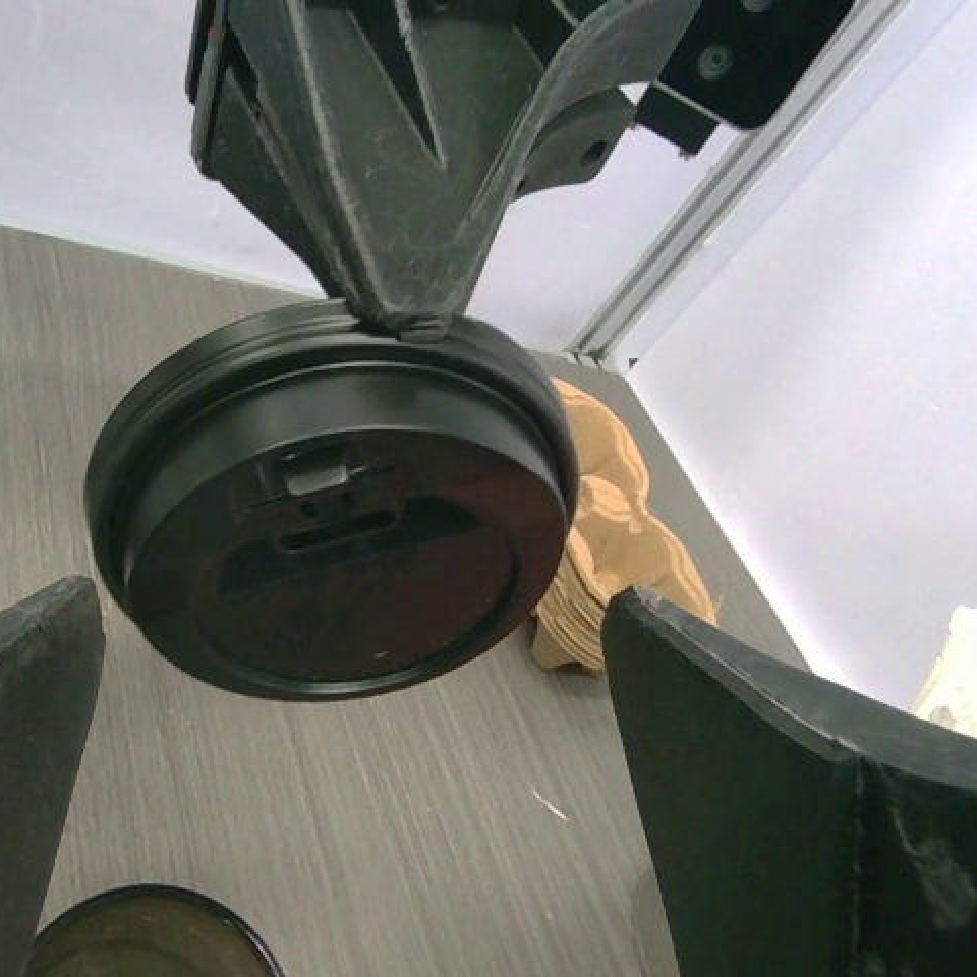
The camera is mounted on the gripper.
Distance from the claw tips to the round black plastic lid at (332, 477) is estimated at 27mm.
